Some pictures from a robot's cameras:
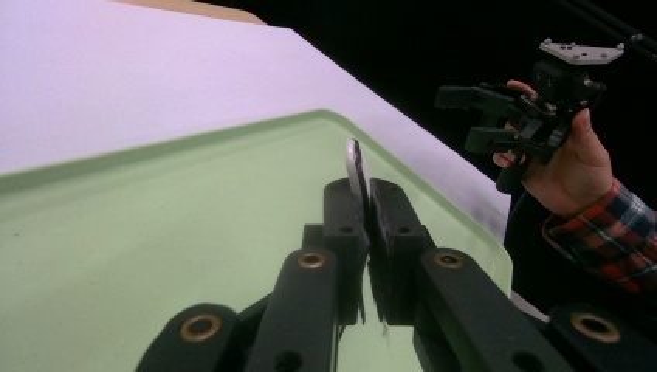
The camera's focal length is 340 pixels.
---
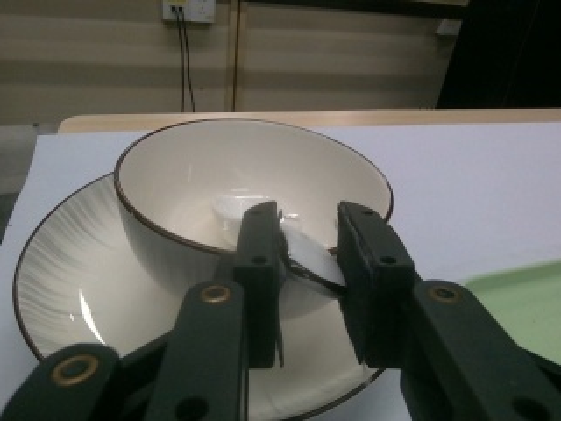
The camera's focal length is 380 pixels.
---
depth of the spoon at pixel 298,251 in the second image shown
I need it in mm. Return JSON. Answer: {"value_mm": 93}
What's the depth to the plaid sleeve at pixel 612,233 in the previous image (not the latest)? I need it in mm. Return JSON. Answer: {"value_mm": 372}
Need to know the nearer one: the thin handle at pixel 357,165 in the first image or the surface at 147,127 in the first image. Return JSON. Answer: {"value": "thin handle at pixel 357,165 in the first image"}
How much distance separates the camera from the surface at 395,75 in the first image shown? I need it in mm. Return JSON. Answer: {"value_mm": 1194}
